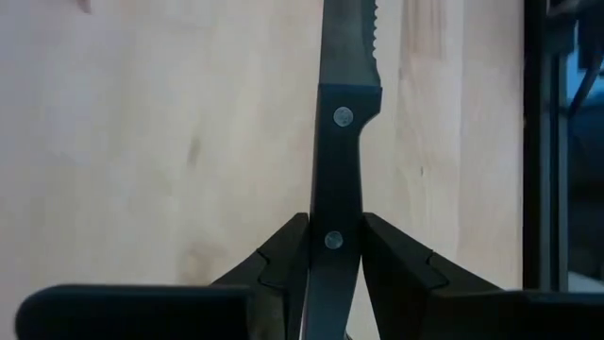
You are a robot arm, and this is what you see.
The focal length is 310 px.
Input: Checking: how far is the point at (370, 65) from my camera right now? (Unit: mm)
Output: about 96 millimeters
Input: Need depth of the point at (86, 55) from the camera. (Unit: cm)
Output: about 21.1 centimeters
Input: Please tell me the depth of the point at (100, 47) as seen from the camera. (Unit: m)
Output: about 0.212 meters
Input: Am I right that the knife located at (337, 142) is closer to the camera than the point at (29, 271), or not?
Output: yes
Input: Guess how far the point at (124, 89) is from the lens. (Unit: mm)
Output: about 209 millimeters
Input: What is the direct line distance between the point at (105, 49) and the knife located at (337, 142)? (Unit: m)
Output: about 0.205 meters
